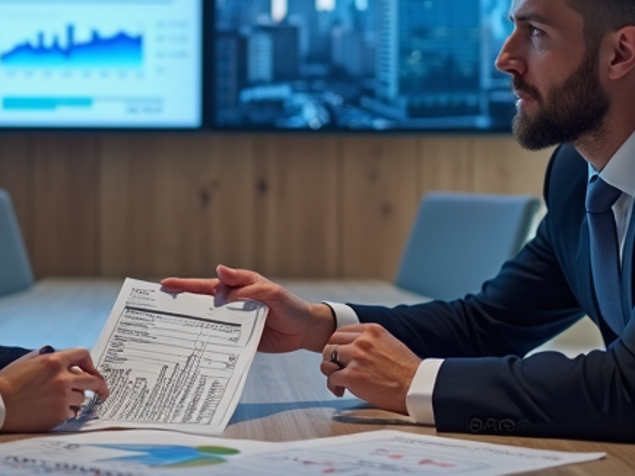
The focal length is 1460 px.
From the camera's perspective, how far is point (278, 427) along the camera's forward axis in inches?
57.3

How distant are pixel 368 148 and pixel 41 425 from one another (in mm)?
3049

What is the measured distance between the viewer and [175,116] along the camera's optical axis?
4.20 m

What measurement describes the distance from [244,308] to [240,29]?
2.61 m

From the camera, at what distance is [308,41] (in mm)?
4189

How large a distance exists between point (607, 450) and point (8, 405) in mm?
561

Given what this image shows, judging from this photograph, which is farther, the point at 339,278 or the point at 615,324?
the point at 339,278

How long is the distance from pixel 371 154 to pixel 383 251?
0.29m

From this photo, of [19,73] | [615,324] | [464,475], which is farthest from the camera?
[19,73]

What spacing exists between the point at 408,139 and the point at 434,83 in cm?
22

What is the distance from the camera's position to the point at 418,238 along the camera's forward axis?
3614 mm

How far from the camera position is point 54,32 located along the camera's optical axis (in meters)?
4.13

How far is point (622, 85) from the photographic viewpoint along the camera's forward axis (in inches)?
72.9

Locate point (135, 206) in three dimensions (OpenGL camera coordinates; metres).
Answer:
(-0.54, 0.09, -4.32)

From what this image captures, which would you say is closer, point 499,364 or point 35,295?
point 499,364

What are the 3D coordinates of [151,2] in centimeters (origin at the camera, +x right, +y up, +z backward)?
(-48, 68, -415)

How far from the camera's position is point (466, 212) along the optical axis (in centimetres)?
345

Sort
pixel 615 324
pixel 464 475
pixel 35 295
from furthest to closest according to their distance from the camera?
1. pixel 35 295
2. pixel 615 324
3. pixel 464 475

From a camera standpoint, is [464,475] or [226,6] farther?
[226,6]

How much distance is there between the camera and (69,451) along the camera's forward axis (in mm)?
1298

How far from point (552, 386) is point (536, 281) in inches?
23.3

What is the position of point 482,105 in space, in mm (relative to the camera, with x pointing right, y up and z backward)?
(477, 384, -4243)

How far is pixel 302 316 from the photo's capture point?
1816mm
